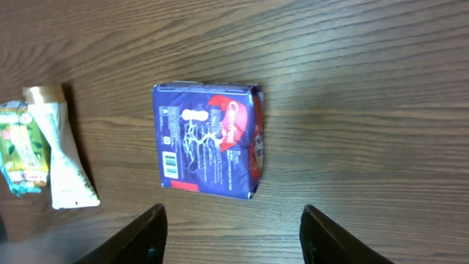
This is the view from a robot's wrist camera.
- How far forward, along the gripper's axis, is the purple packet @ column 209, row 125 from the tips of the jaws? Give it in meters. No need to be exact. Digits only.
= 0.16
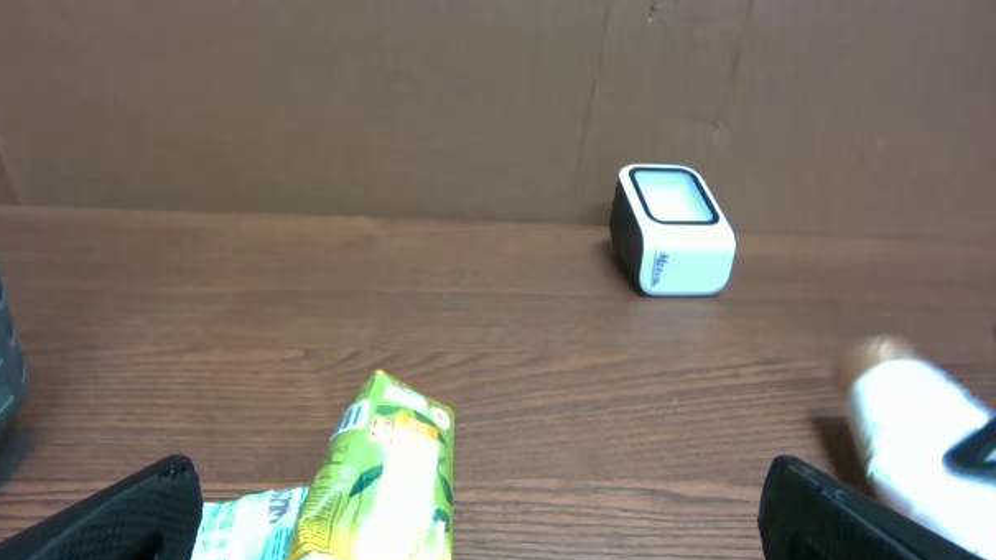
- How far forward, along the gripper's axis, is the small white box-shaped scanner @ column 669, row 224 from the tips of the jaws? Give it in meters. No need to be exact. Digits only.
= 0.39
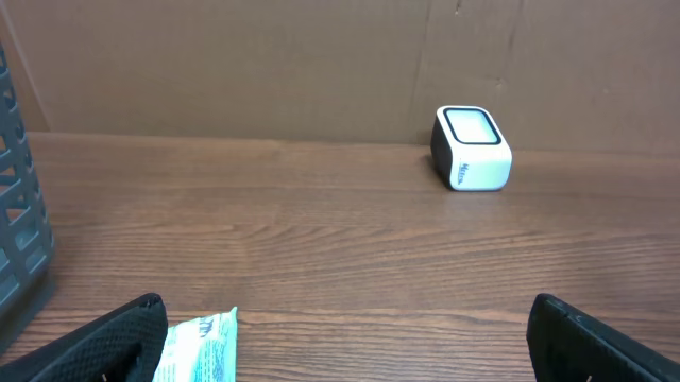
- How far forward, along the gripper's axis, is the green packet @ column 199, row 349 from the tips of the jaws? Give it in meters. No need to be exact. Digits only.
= 0.09
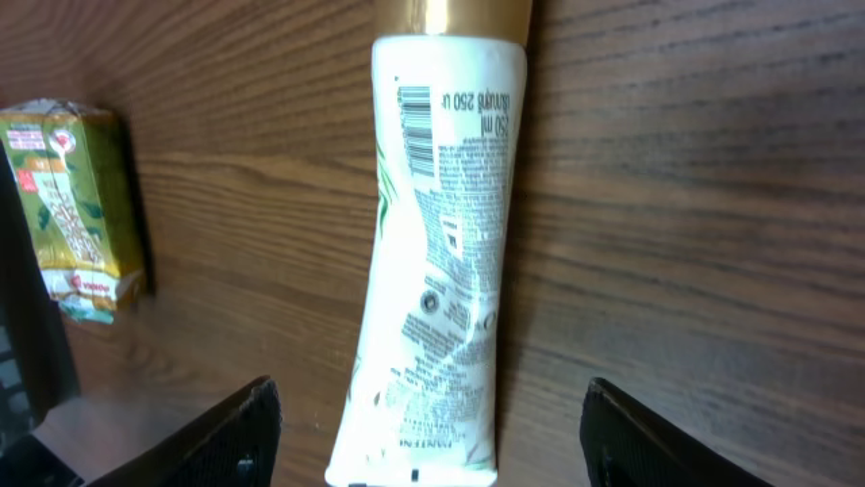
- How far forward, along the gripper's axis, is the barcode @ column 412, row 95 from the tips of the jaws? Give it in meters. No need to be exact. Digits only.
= 0.06
